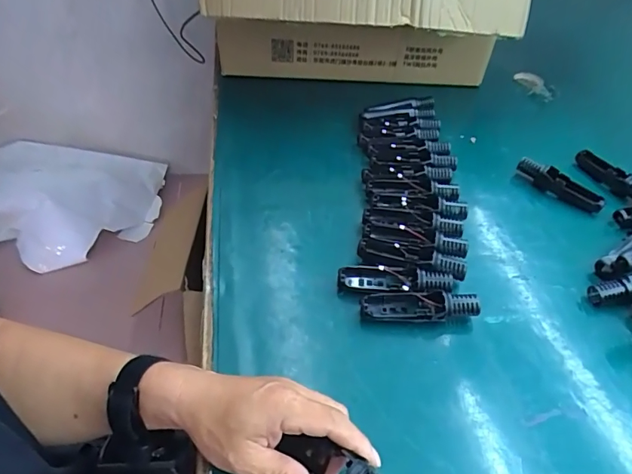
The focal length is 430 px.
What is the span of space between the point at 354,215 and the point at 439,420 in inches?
10.62

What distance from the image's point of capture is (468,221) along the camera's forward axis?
1.801 ft

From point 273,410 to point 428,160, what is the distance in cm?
42.1

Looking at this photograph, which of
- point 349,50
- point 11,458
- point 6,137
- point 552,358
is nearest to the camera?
point 11,458

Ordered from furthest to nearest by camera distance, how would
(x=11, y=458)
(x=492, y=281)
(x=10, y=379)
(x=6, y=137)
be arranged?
(x=6, y=137) → (x=492, y=281) → (x=10, y=379) → (x=11, y=458)

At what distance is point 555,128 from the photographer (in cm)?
110.2

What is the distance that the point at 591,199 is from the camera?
58.6 cm

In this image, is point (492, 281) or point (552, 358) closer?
point (552, 358)

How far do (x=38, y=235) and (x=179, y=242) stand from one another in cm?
66.6

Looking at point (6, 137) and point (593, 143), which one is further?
point (6, 137)

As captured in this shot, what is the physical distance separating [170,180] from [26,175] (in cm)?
55.9

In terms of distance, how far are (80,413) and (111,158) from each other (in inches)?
57.62

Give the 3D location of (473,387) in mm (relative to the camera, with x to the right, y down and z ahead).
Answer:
(148, 142, 409)

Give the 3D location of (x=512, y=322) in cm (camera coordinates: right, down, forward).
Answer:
(21.0, 9.2, 46.3)

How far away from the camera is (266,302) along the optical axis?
0.464 meters

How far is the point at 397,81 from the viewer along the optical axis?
0.860 m

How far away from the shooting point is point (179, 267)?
2106 mm

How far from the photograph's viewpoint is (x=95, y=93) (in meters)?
1.622

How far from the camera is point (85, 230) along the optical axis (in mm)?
1505

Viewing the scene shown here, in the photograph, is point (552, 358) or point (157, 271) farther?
point (157, 271)

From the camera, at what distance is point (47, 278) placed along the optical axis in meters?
1.450

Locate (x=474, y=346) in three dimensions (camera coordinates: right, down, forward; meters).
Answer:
(0.161, 0.112, 0.441)

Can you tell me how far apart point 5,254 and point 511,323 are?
157.8cm
